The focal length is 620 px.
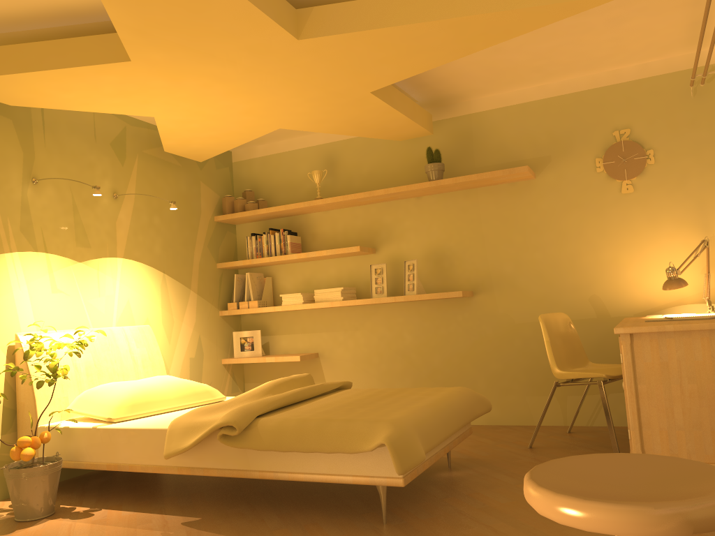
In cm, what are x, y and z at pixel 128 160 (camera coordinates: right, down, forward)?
(-163, -77, 441)

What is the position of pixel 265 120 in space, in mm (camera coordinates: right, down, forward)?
(-593, -954, 4001)

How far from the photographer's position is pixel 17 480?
2.89 m

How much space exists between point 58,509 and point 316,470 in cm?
144

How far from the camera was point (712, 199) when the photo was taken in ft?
12.9

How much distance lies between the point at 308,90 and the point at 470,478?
228cm

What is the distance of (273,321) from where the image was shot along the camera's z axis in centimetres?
529

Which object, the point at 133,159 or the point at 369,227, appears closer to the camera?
the point at 133,159

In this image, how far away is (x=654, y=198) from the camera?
4079mm

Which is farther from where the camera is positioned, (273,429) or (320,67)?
(320,67)

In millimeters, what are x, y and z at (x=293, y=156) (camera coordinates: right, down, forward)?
(-545, -949, 5279)

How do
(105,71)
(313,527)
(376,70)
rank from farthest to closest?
(376,70) > (105,71) > (313,527)

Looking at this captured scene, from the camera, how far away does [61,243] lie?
3.83 m

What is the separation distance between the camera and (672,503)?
2.95ft

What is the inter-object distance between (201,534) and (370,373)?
246 centimetres

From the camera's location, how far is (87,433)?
3171 millimetres

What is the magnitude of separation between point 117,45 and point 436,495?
8.61 feet

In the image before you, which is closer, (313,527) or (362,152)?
(313,527)

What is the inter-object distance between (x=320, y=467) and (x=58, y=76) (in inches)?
90.6

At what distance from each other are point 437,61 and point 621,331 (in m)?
1.64

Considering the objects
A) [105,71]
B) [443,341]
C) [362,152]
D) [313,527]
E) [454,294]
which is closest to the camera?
[313,527]

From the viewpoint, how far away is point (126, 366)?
13.1 ft

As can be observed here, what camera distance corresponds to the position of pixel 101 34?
3.01 m
